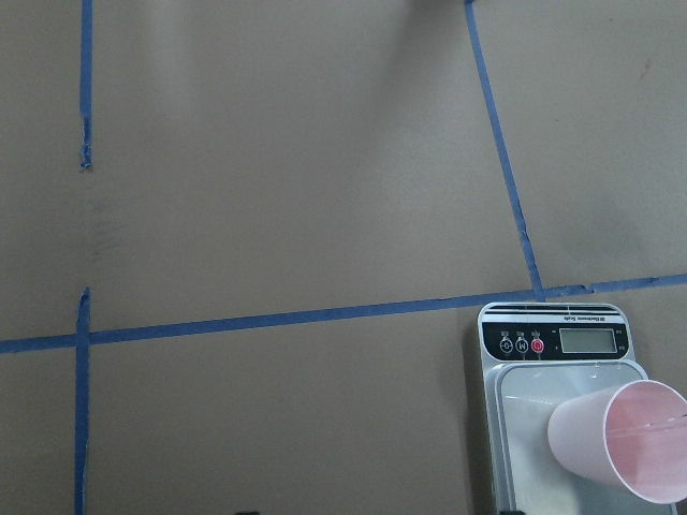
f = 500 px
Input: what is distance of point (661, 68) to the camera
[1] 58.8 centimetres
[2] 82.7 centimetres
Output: 1
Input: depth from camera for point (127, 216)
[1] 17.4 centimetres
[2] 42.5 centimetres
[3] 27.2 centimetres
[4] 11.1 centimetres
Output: 2
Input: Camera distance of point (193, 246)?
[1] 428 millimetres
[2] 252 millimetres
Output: 1
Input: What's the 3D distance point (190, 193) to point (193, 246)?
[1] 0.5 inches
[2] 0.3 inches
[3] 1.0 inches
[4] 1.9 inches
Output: 4
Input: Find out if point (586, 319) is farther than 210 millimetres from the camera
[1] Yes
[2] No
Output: 1
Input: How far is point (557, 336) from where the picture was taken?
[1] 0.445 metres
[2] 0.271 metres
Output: 1
